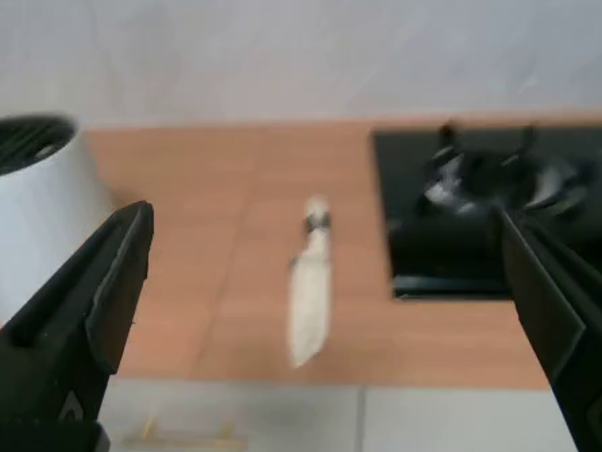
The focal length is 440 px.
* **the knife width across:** 4.7 cm
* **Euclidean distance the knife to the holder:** 28.7 cm
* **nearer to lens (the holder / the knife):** the holder
